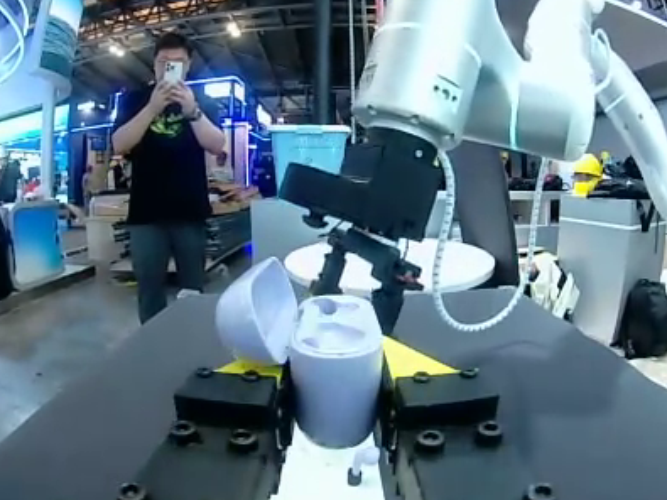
The actual distance between the spot at pixel (596, 210) and the spot at pixel (323, 252) is close to 5.2 ft.
Measured point to point, the spot at pixel (321, 335) and the spot at pixel (181, 149) are 4.8 ft apart.
The spot at pixel (323, 252) lies at roughly 3.9 ft from the camera.
Looking at the spot at pixel (181, 149) and the spot at pixel (412, 217), the one further back is the spot at pixel (181, 149).
From where the picture was taken, the spot at pixel (321, 335) is about 0.3 ft away.
When the spot at pixel (596, 210) and the spot at pixel (93, 255) are compared by distance to the camera, the closer is the spot at pixel (596, 210).
The distance from the spot at pixel (93, 255) to the spot at pixel (412, 217) is 13.2 ft.
The distance from the camera to the spot at pixel (282, 237) is 4.6 ft.
